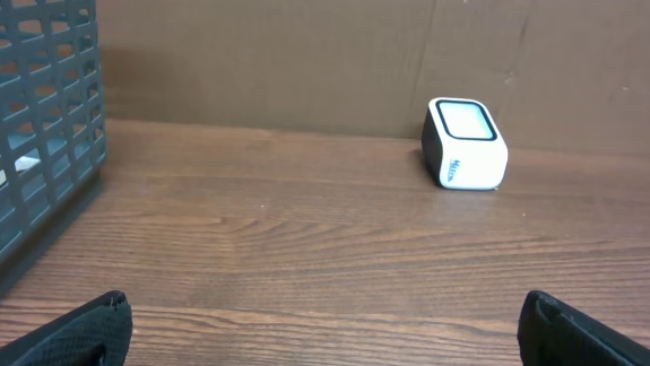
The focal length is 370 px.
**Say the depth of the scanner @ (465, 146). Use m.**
The camera is 0.469 m from the scanner @ (465, 146).

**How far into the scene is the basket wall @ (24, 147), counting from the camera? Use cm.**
It's 26.9 cm away.

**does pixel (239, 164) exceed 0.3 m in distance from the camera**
Yes.

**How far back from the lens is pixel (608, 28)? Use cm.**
It's 55.1 cm away.

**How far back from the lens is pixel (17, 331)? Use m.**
I'd say 0.260 m.

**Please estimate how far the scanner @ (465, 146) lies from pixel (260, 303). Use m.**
roughly 0.321 m

